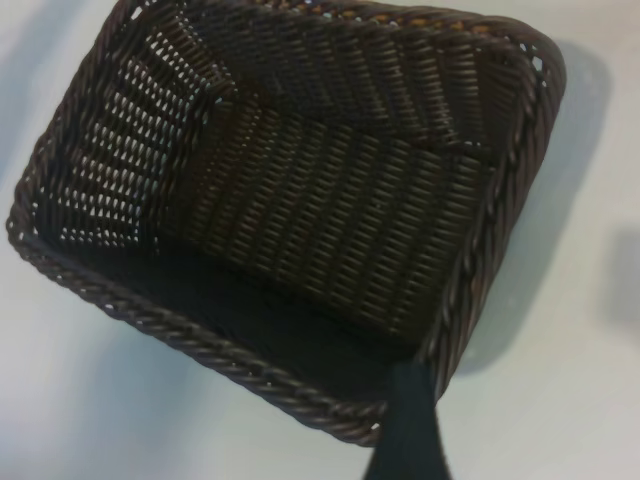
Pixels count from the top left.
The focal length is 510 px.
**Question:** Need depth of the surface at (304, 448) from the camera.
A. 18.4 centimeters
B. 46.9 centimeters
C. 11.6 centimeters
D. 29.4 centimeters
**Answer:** D

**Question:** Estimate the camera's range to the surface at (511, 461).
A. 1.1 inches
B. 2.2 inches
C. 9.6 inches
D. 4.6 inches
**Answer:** C

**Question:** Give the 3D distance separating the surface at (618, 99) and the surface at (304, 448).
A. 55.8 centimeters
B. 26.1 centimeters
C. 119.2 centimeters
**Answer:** B

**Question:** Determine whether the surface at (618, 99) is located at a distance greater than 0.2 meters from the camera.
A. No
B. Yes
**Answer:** B

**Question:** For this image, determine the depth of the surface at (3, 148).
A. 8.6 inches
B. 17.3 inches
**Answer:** B

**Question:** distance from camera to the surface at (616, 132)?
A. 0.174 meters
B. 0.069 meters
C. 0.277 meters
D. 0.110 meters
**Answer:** C

